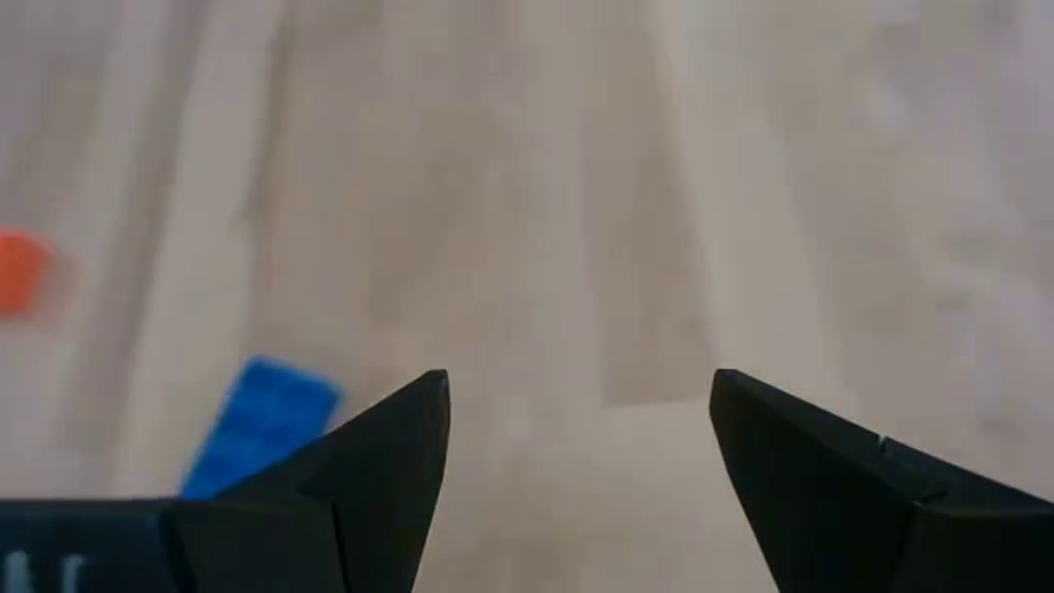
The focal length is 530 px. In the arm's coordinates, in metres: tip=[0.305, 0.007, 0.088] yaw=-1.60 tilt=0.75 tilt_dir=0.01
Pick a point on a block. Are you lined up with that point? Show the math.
Block: at (23, 252)
Where the gripper would land if lowered straight down: (567, 448)
Offset right in the picture ≈ -0.225 m
Offset up in the picture ≈ 0.078 m
Picture right, in the arm's axes = (cos(yaw), sin(yaw)) = (cos(-1.60), sin(-1.60)) = (-0.029, -1.000)
Picture up, in the arm's axes = (-sin(yaw), cos(yaw)) = (1.000, -0.029)
Move = offset right · picture right + offset up · picture up = -0.225 · (-0.029, -1.000) + 0.078 · (1.000, -0.029) = (0.085, 0.223) m
New position = tip + move = (0.305, 0.007) + (0.085, 0.223) = (0.390, 0.230) m
Distance to move = √(0.085² + 0.223²) = 0.239 m
Lined up (within 0.02 m)? 0.239 ≥ 0.02, so no
